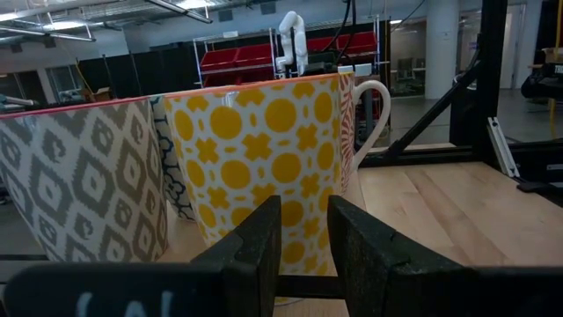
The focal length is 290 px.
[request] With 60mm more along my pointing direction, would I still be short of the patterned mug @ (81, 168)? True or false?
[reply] False.
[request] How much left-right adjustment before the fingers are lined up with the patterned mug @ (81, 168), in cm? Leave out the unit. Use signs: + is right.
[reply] -11.2
